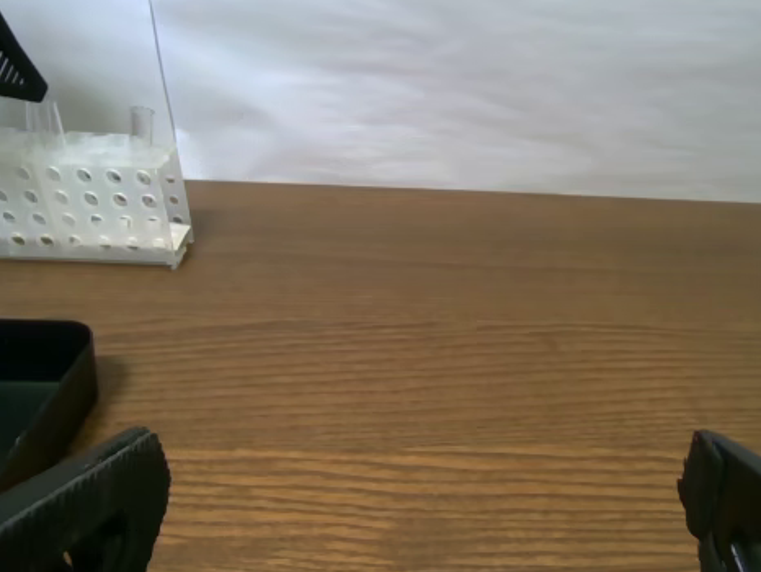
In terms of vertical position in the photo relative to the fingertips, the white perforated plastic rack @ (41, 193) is further up.
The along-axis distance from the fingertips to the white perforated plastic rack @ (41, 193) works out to 29.5 cm.
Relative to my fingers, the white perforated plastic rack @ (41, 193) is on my left.
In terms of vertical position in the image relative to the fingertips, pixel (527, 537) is further down.
